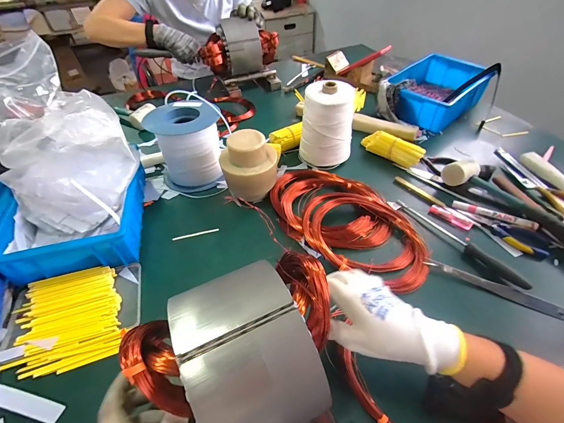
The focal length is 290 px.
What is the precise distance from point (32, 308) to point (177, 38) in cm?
79.4

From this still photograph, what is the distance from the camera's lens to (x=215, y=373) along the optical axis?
211 mm

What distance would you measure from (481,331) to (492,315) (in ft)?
0.10

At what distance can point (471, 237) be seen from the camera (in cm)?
54.4

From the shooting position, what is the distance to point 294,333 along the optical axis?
233 mm

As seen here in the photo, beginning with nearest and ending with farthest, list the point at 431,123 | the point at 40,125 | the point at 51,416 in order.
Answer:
1. the point at 51,416
2. the point at 40,125
3. the point at 431,123

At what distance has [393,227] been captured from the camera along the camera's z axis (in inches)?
21.65

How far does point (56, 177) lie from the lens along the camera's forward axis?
20.16 inches

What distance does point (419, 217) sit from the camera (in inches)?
22.34

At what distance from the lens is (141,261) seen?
51.5cm

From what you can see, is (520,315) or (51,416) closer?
(51,416)

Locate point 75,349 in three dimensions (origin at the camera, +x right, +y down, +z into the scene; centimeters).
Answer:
(-28.9, 19.4, 41.0)

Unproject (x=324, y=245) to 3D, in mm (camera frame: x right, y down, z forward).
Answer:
(73, 60, 502)

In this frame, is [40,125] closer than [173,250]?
Yes

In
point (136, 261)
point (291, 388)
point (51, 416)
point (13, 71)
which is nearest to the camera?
point (291, 388)

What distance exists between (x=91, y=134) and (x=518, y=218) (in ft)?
2.50

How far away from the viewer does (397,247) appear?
0.54m

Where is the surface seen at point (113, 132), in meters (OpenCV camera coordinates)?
(-0.283, -0.133, 0.504)

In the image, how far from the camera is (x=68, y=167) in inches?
20.46

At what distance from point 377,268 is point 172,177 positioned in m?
0.47

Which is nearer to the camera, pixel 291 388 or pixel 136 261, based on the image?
pixel 291 388

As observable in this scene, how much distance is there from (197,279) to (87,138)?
0.925 feet

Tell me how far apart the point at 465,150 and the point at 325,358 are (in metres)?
0.68
